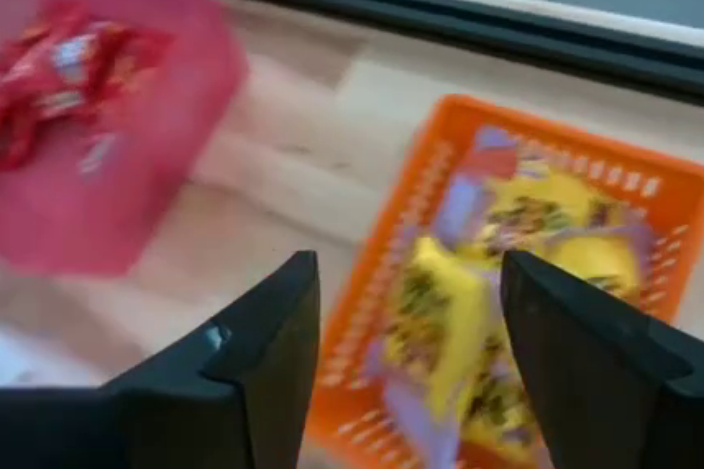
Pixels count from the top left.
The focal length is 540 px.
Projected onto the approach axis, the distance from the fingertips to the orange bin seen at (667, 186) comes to 9.2cm.
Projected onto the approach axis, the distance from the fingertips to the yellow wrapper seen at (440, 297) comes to 7.2cm.
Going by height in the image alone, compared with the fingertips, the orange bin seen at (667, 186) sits higher.
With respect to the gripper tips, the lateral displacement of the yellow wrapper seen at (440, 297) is 1.3cm to the right.
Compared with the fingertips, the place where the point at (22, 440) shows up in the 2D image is lower.
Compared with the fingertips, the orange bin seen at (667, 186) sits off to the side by 10.0cm to the right.
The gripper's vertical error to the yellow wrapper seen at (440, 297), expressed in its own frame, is 5.0cm down.
